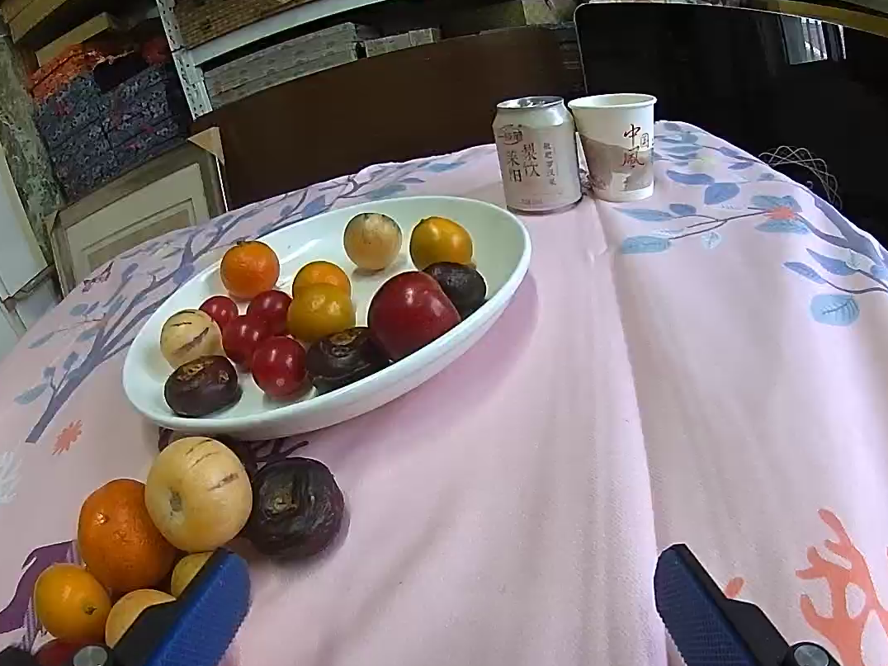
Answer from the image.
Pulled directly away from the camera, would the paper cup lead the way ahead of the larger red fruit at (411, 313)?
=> Yes.
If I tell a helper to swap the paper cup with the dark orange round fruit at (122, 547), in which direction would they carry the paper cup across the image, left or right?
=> Left.
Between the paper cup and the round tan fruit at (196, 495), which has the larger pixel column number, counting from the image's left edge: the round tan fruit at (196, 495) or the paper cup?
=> The paper cup.
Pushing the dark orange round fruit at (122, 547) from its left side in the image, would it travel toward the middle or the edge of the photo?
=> The middle.
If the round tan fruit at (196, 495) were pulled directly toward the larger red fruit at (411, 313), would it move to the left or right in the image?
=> Right.
